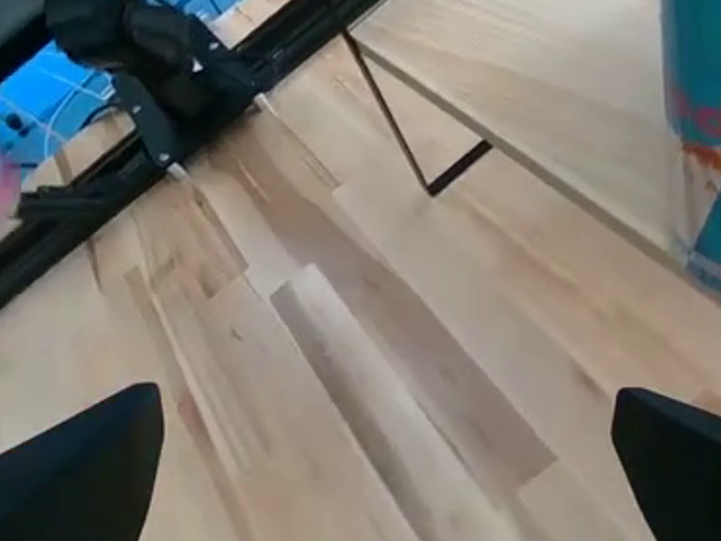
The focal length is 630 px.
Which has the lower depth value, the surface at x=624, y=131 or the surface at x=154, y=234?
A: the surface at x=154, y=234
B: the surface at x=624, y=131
B: the surface at x=624, y=131
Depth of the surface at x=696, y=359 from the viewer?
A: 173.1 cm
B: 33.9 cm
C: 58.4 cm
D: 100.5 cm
B: 33.9 cm
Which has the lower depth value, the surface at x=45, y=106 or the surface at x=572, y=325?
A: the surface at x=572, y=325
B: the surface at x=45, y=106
A: the surface at x=572, y=325
